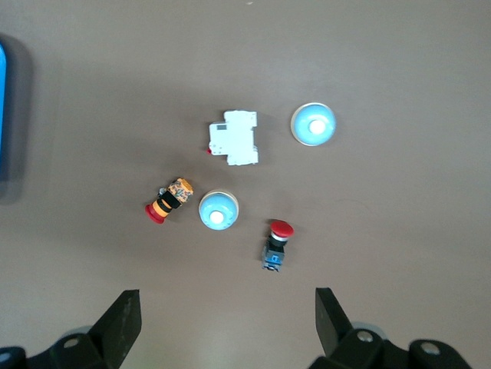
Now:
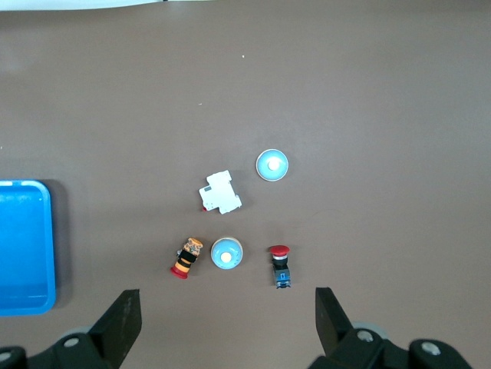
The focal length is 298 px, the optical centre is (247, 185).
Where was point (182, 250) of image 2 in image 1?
[167, 191]
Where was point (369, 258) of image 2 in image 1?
[376, 268]
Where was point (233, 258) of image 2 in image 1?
[225, 221]
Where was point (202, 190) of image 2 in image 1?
[213, 126]
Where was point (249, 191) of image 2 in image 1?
[272, 145]
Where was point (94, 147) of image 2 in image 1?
[84, 12]
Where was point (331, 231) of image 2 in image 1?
[348, 225]
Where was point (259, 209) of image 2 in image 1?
[276, 172]
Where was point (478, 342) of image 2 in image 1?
out of view
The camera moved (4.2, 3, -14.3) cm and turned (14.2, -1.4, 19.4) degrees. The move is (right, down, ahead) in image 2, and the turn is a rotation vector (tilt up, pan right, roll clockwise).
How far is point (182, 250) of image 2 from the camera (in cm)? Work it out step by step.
Same point in image 1: (167, 191)
Lens distortion: small
Without the rotation = (167, 191) rotated by (-14.2, 1.4, -19.4) degrees = (191, 292)
Parallax in y = 292 − 250 = 42 px
Pixels from centre = 292 − 185 = 107 px
Depth = (focal length × move down − pixels from centre × move ahead) ÷ parallax = (298 × 3 − 107 × (-14.3)) ÷ 42 = (894 − (-1530.1)) ÷ 42 = 2424.1 ÷ 42 = 57.7 cm
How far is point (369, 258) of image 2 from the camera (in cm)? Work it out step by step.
Same point in image 1: (376, 268)
Lens distortion: small
Without the rotation = (376, 268) rotated by (-14.2, 1.4, -19.4) degrees = (432, 299)
Parallax in x = 432 − 369 = 63 px
Pixels from centre = 432 − 247 = 185 px
Depth = (focal length × move right − pixels from centre × move ahead) ÷ parallax = (298 × 4.2 − 185 × (-14.3)) ÷ 63 = (1251.6 − (-2645.5)) ÷ 63 = 3897.1 ÷ 63 = 61.9 cm
